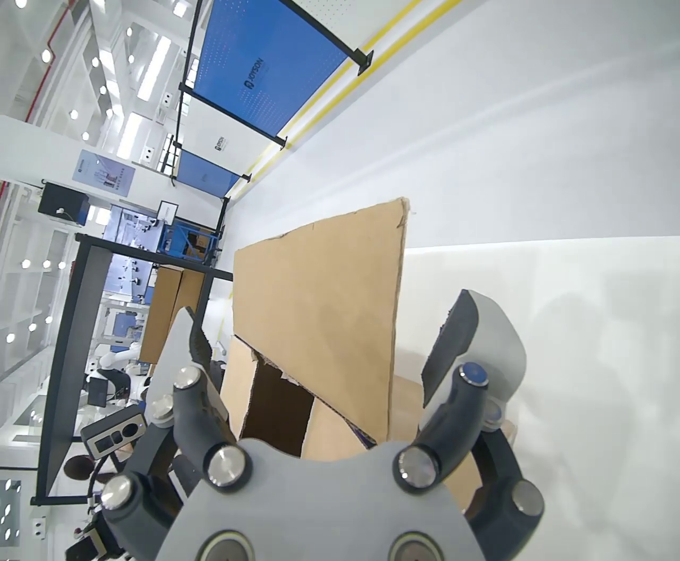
Pixel (513, 64) sits 89.1cm from the camera.
Of pixel (586, 295) and pixel (466, 349), nearest the camera position is pixel (466, 349).
As far as I can tell, pixel (413, 345) is 30.9cm from the camera.
In this image, the depth of pixel (489, 158) is roughly 91.2cm.
The distance separating pixel (513, 64) and pixel (586, 295) is roughly 122.2cm.
As far as I can tell, pixel (108, 447) is 28.3cm from the camera.
